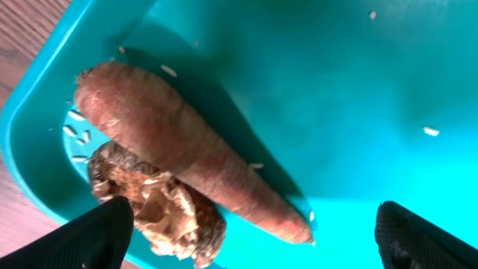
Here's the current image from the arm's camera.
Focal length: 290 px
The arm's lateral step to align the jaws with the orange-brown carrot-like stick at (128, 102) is 4 cm to the left.
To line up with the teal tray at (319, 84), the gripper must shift right.
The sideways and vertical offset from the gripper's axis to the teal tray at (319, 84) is 3 cm to the right and 3 cm up.
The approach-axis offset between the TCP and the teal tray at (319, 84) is 3 cm.
